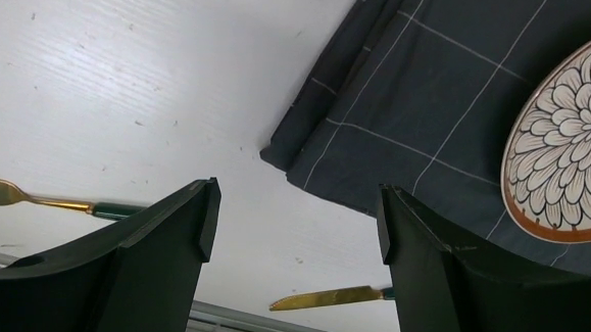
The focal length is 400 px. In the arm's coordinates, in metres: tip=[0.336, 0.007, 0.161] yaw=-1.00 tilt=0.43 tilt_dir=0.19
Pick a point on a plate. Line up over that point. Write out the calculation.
Plate: at (571, 152)
Spot straight below the gripper: (268, 71)
Offset right in the image: about 0.259 m
Offset up in the image: about -0.081 m
Image right, in the arm's axes = (cos(yaw), sin(yaw)) = (cos(-1.00), sin(-1.00)) = (0.540, -0.841)
Image up, in the arm's axes = (-sin(yaw), cos(yaw)) = (0.841, 0.540)
Move = offset right * image right + offset up * image up = 0.259 * (0.540, -0.841) + (-0.081) * (0.841, 0.540) = (0.072, -0.262) m
New position = tip + move = (0.336, 0.007) + (0.072, -0.262) = (0.408, -0.255) m
Length of the move = sqrt(0.072^2 + (-0.262)^2) = 0.272 m
Lined up before the move (within 0.02 m)? 0.272 >= 0.02, so no
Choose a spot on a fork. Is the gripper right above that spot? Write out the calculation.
Fork: at (1, 193)
Spot straight below the gripper: (268, 71)
Offset right in the image: about -0.205 m
Offset up in the image: about -0.087 m
Image right, in the arm's axes = (cos(yaw), sin(yaw)) = (cos(-1.00), sin(-1.00)) = (0.540, -0.841)
Image up, in the arm's axes = (-sin(yaw), cos(yaw)) = (0.841, 0.540)
Move = offset right * image right + offset up * image up = -0.205 * (0.540, -0.841) + (-0.087) * (0.841, 0.540) = (-0.184, 0.125) m
New position = tip + move = (0.336, 0.007) + (-0.184, 0.125) = (0.152, 0.132) m
Length of the move = sqrt((-0.184)^2 + 0.125^2) = 0.222 m
Lined up (within 0.02 m)? 0.222 >= 0.02, so no
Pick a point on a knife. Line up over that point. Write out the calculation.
Knife: at (362, 293)
Spot straight below the gripper: (268, 71)
Offset right in the image: about 0.085 m
Offset up in the image: about -0.239 m
Image right, in the arm's axes = (cos(yaw), sin(yaw)) = (cos(-1.00), sin(-1.00)) = (0.540, -0.841)
Image up, in the arm's axes = (-sin(yaw), cos(yaw)) = (0.841, 0.540)
Move = offset right * image right + offset up * image up = 0.085 * (0.540, -0.841) + (-0.239) * (0.841, 0.540) = (-0.155, -0.201) m
New position = tip + move = (0.336, 0.007) + (-0.155, -0.201) = (0.181, -0.194) m
Length of the move = sqrt((-0.155)^2 + (-0.201)^2) = 0.254 m
Lined up before the move (within 0.02 m)? 0.254 >= 0.02, so no
